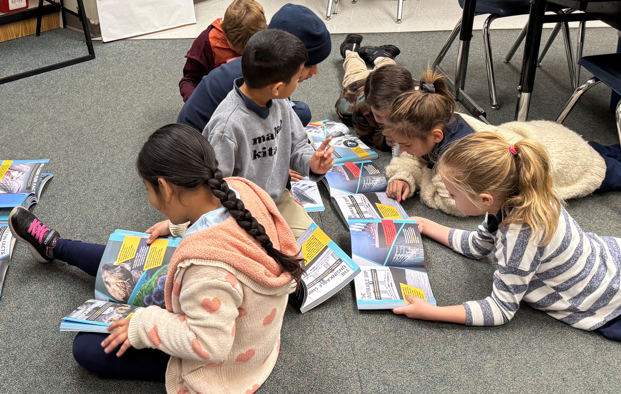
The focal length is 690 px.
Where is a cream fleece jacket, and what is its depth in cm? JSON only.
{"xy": [549, 134], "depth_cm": 222.6}
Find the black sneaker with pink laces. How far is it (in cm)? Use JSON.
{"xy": [33, 233], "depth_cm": 193.2}
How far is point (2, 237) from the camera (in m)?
2.015
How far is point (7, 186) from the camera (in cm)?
218.3
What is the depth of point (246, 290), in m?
1.455
